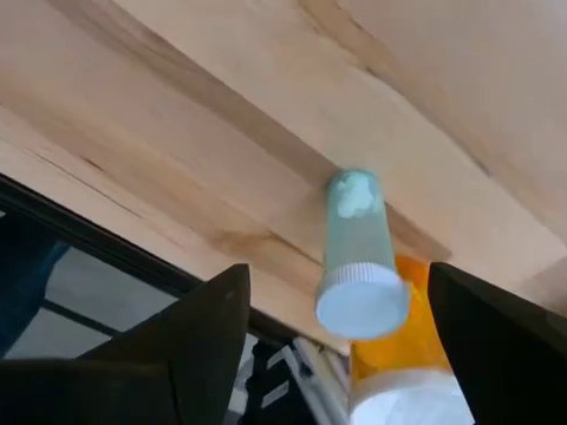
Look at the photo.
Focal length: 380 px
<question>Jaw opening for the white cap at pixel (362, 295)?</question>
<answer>Approximately 26 mm.</answer>
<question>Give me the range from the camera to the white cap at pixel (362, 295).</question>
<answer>Approximately 108 mm.</answer>
